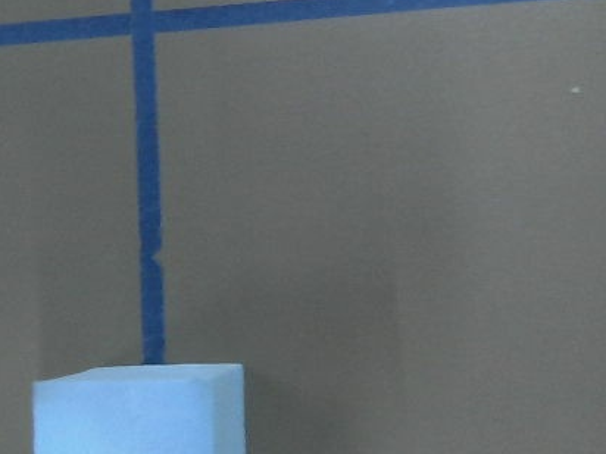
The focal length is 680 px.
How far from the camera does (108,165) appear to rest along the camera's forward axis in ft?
0.953

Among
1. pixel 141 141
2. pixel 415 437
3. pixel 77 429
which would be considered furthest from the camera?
pixel 141 141

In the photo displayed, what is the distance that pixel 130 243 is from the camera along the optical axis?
28.7 centimetres

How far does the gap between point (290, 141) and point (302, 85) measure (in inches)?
0.96

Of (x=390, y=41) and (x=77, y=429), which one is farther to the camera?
(x=390, y=41)

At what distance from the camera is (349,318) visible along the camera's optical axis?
276 millimetres

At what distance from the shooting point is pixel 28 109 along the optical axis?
0.970 ft

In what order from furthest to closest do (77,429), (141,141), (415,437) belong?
(141,141) > (415,437) > (77,429)

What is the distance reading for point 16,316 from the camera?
0.944 feet

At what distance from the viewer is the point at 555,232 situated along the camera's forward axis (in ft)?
0.896

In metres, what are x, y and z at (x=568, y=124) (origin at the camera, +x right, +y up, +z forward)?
(0.108, 0.042, 0.277)

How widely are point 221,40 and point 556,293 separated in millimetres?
174

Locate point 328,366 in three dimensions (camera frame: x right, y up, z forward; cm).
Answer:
(1.0, -5.7, 27.5)

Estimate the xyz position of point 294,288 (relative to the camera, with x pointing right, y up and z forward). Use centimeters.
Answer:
(-0.3, -2.5, 27.9)

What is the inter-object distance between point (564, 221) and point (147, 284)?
0.172m

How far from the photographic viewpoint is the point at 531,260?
273mm

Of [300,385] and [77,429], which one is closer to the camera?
[77,429]

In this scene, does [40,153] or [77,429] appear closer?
[77,429]

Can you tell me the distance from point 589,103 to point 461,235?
0.075 metres

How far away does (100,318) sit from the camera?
11.21 inches

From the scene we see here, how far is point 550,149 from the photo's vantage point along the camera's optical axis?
276 millimetres

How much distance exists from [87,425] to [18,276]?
10.3cm
